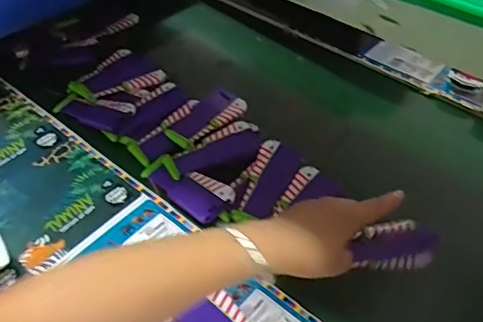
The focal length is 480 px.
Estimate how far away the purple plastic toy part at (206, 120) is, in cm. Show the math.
Edges: (171, 140), (239, 97)
Actual size ≈ 10.6 cm
Size in pixels = √((239 - 171)² + (140 - 97)²) = 80 px
Depth = focal length × actual size / size in pixels = 480 × 10.6 / 80 = 63.6 cm
